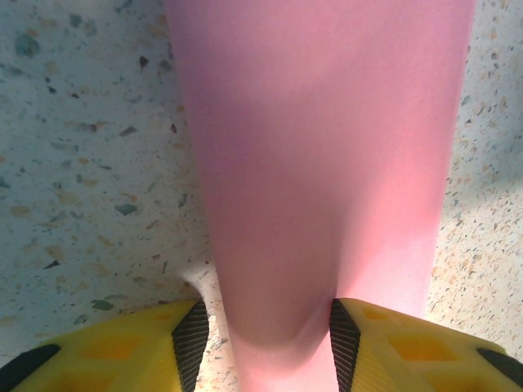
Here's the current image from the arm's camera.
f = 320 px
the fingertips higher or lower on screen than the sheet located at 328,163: lower
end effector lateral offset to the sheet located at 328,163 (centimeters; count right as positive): 1.6
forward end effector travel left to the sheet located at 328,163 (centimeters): 1.4
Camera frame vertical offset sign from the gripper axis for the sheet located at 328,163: up
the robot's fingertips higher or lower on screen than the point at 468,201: lower
